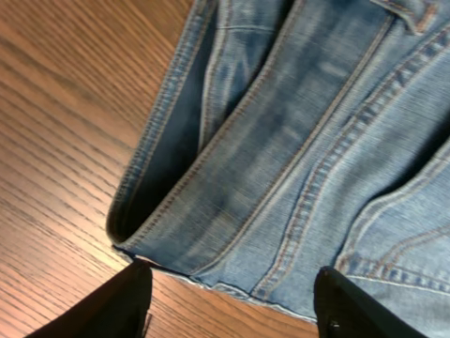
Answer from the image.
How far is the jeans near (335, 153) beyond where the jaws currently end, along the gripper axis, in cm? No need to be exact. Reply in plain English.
For the fingertips to be even with the jeans near (335, 153), the arm must advance 8 cm.

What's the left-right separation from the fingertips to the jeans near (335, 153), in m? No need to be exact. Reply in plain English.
The horizontal offset in the image from the tool tip to the jeans near (335, 153) is 0.05 m right.

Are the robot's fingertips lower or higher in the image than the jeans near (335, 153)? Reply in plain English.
The robot's fingertips are lower in the image.

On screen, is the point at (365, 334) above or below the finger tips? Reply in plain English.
The point at (365, 334) appears below the finger tips in the shot.

